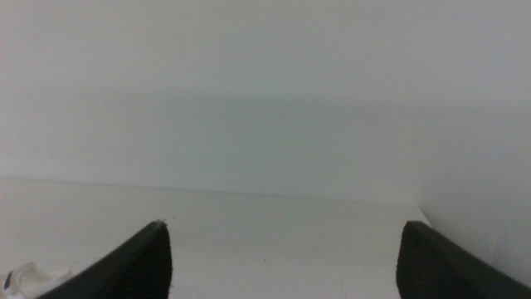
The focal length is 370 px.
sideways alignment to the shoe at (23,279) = 0.28m to the left
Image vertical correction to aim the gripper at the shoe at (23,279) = down
